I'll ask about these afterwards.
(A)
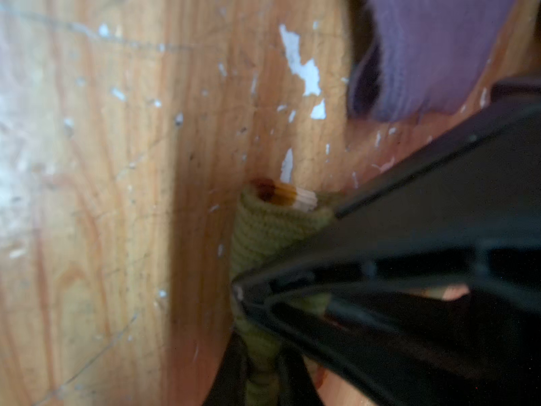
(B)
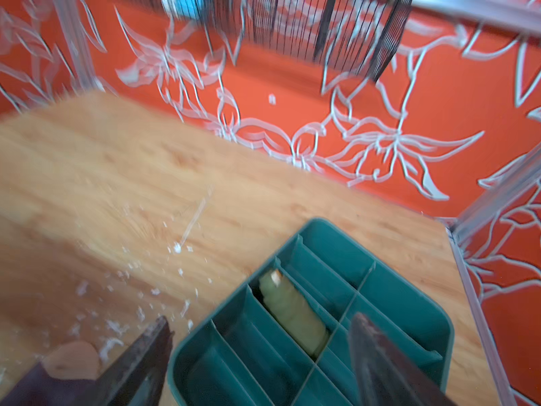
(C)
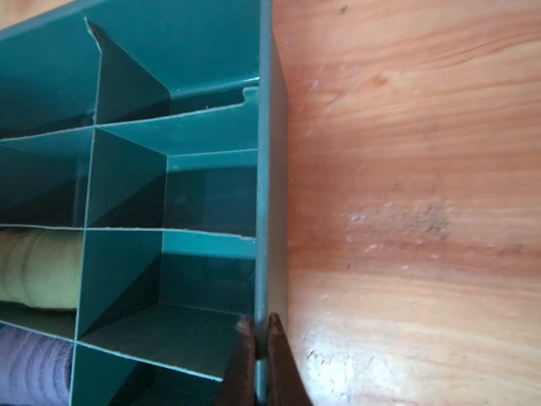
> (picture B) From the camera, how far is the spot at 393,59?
0.468 m
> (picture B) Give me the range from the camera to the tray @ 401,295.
0.362 m
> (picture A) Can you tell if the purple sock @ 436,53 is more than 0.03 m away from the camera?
Yes
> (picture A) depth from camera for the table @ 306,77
0.073 m
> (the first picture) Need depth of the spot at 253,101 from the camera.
0.067 m
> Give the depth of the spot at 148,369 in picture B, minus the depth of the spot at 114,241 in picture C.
-0.070 m
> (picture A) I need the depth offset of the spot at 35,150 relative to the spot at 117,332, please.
-0.024 m
